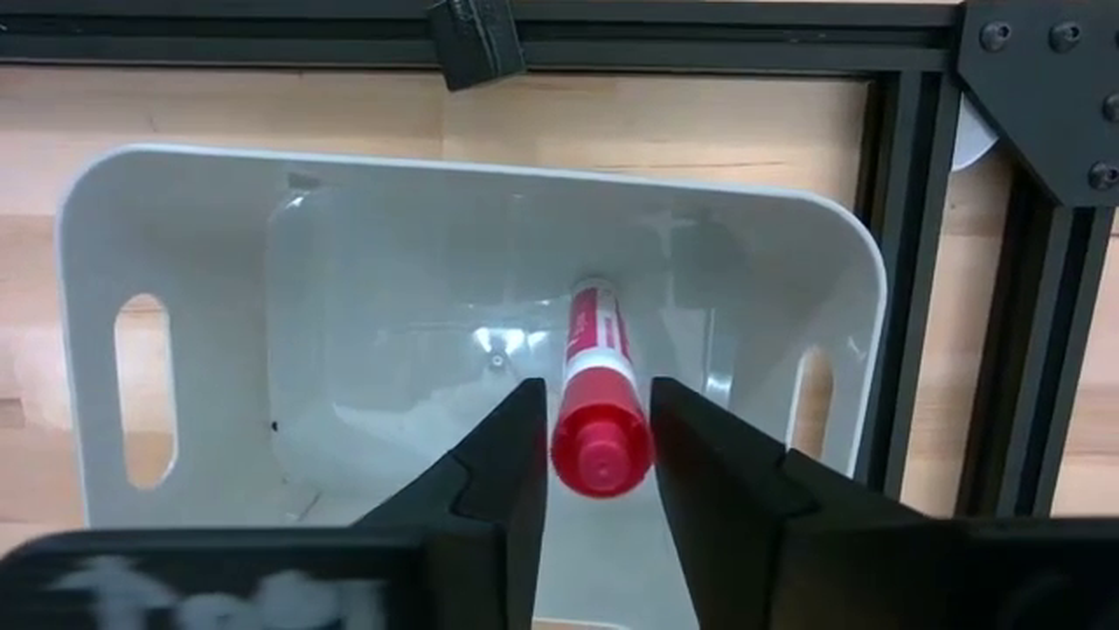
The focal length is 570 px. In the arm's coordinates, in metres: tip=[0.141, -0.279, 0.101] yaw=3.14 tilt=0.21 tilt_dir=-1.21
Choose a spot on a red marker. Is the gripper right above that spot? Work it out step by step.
Red marker: pixel (600, 438)
Going straight down, the gripper lands at: (612, 408)
Gap right in the picture ≈ -0.002 m
Gap up in the picture ≈ 0.000 m
Picture right, in the arm's axes = (cos(yaw), sin(yaw)) = (cos(3.14), sin(3.14)) = (-1.000, 0.002)
Picture up, in the arm's axes = (-sin(yaw), cos(yaw)) = (-0.002, -1.000)
Move = gap right × picture right + gap up × picture up = -0.002 × (-1.000, 0.002) + 0.000 × (-0.002, -1.000) = (0.002, 0.000) m
New position = tip + move = (0.141, -0.279) + (0.002, 0.000) = (0.143, -0.279) m
Distance to move = √(0.002² + 0.000²) = 0.002 m
Lined up (within 0.02 m)? 0.002 < 0.02, so yes
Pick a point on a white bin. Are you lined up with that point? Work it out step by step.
White bin: pixel (359, 279)
Going straight down, the gripper lands at: (612, 408)
Gap right in the picture ≈ -0.093 m
Gap up in the picture ≈ 0.013 m
Picture right, in the arm's axes = (cos(yaw), sin(yaw)) = (cos(3.14), sin(3.14)) = (-1.000, 0.002)
Picture up, in the arm's axes = (-sin(yaw), cos(yaw)) = (-0.002, -1.000)
Move = gap right × picture right + gap up × picture up = -0.093 × (-1.000, 0.002) + 0.013 × (-0.002, -1.000) = (0.093, -0.013) m
New position = tip + move = (0.141, -0.279) + (0.093, -0.013) = (0.234, -0.292) m
Distance to move = √(0.093² + (-0.013)²) = 0.094 m
Lined up (within 0.02 m)? 0.094 ≥ 0.02, so no
